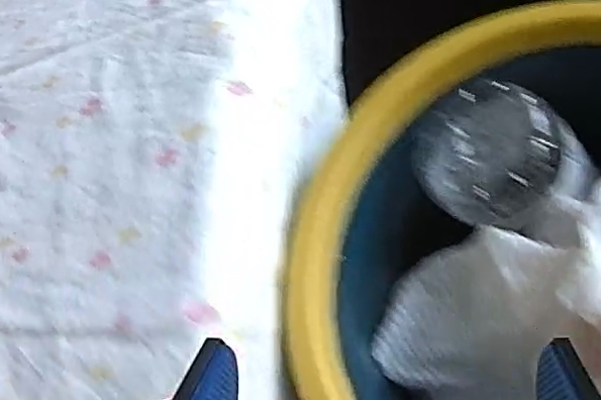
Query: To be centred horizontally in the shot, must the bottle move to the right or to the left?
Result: left
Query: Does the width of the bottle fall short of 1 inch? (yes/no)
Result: No.
